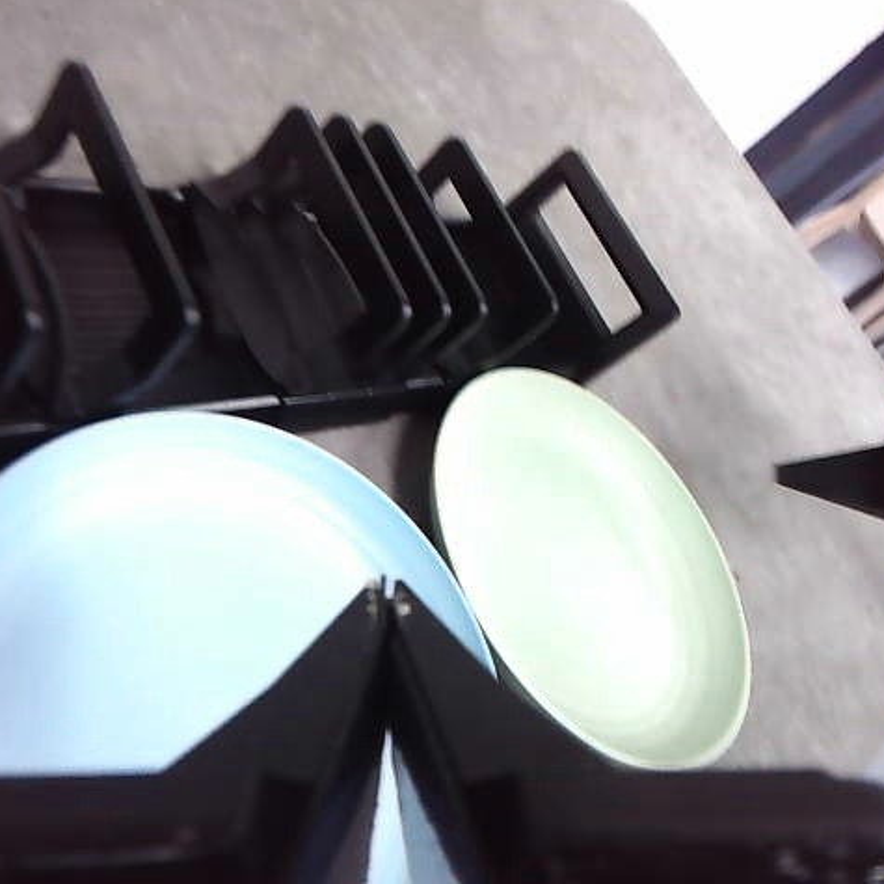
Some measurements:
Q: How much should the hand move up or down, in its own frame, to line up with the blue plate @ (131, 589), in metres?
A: In the gripper's frame, the vertical correction needed to align with the blue plate @ (131, 589) is 0.074 m down.
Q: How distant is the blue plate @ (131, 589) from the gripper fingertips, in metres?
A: The distance separating the blue plate @ (131, 589) from the fingertips is 0.174 m.
